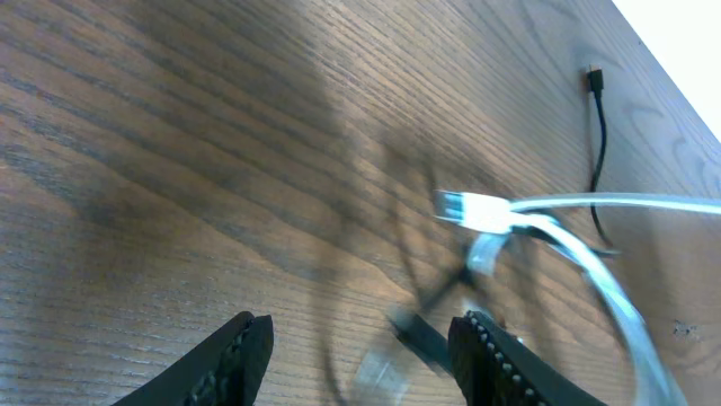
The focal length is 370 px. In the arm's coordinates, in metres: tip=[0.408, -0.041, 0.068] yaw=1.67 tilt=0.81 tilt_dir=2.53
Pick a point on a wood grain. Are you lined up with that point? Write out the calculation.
Wood grain: at (237, 137)
Spot straight below the gripper: (258, 298)
Error right in the image: about -0.013 m
Error up in the image: about 0.070 m
Image right, in the arm's axes = (cos(yaw), sin(yaw)) = (cos(1.67), sin(1.67)) = (-0.099, 0.995)
Image up, in the arm's axes = (-sin(yaw), cos(yaw)) = (-0.995, -0.099)
Move = error right * image right + error up * image up = -0.013 * (-0.099, 0.995) + 0.070 * (-0.995, -0.099) = (-0.068, -0.020) m
Goal = tip + move = (0.408, -0.041) + (-0.068, -0.020) = (0.340, -0.061) m
Distance to move = sqrt((-0.068)^2 + (-0.020)^2) = 0.071 m
Lined up (within 0.02 m)? 0.071 >= 0.02, so no
